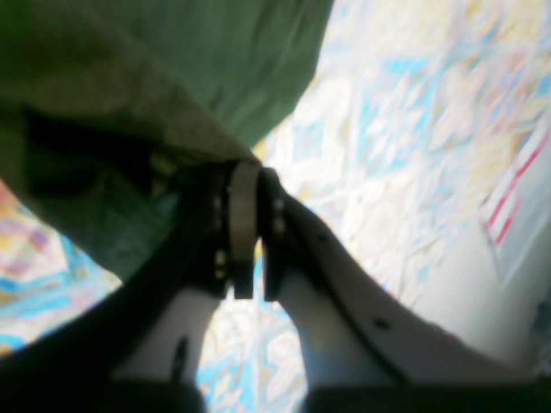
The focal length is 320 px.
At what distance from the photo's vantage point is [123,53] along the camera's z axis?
4.37 inches

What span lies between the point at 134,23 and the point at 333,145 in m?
0.14

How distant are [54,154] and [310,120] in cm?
13.9

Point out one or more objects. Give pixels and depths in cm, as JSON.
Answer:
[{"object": "white box", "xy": [543, 184], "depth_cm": 56.7}, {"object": "T-shirt", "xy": [114, 69], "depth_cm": 11.0}]

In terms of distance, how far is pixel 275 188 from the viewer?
98 mm

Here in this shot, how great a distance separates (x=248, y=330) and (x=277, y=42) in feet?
0.61

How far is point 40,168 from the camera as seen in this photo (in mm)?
108

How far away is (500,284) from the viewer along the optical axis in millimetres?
600

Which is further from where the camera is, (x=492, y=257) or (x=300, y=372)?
(x=492, y=257)

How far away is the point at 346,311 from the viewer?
0.06 m

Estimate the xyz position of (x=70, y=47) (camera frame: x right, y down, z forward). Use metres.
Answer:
(-0.070, -0.054, 0.101)

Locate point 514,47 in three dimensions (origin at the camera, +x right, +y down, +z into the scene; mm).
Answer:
(240, -160, 335)

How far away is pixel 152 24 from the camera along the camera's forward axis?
0.416 ft

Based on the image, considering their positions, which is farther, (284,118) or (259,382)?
(259,382)

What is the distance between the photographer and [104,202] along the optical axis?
0.12 metres

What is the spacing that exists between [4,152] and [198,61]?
0.285ft

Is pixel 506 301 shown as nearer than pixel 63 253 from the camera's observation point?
No

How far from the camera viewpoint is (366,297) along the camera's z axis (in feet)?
0.21
